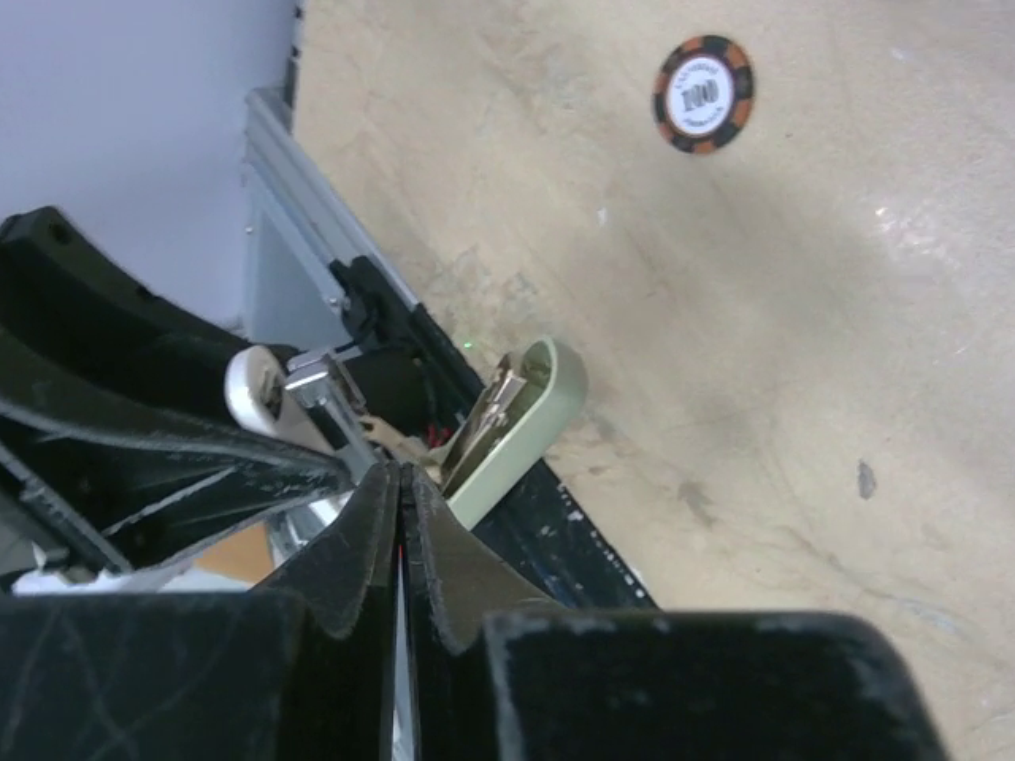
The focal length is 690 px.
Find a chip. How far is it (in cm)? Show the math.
Location: (703, 83)
Endpoints: (654, 94), (754, 94)
Span in the image = 754 - 654 = 100 px
Physical span ~ 3.7 cm
Depth = focal length * physical span / span in the image = 690 * 3.7 / 100 = 25.5 cm
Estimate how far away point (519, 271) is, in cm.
36.4
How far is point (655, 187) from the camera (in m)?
0.28
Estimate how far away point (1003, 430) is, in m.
0.20
